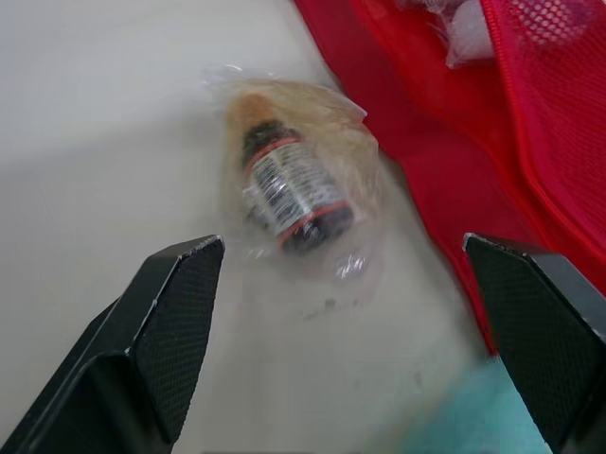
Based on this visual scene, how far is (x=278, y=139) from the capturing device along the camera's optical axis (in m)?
0.127

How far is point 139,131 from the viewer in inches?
5.61

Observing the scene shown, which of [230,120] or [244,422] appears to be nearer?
[244,422]

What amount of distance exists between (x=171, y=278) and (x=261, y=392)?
57 mm

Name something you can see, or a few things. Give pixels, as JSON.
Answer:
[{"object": "clear-bagged small bottle", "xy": [289, 194]}]

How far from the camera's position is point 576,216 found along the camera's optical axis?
13.1cm

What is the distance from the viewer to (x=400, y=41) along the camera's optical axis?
0.177 m

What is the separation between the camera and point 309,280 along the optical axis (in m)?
0.128

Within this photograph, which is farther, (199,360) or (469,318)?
(469,318)

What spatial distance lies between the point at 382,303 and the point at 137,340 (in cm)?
8.8

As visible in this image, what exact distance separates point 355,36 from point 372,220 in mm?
99

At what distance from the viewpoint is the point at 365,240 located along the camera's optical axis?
13.7 centimetres

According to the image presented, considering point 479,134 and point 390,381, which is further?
point 479,134

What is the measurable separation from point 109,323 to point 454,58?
0.576 feet

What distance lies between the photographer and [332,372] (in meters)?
0.116

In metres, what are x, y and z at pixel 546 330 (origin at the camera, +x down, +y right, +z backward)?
(0.019, 0.045, -0.067)

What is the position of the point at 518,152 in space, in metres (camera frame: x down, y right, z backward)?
(-0.029, 0.082, -0.140)

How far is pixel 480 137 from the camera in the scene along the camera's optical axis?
0.150 m
